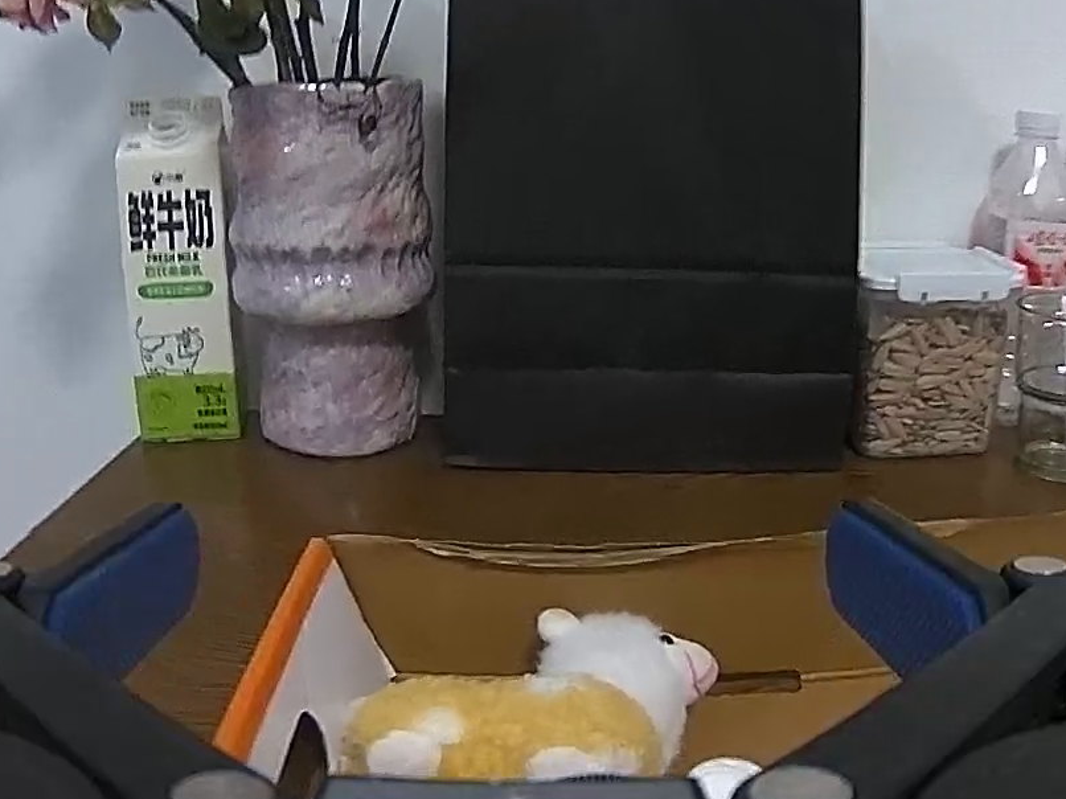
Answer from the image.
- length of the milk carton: 9 inches
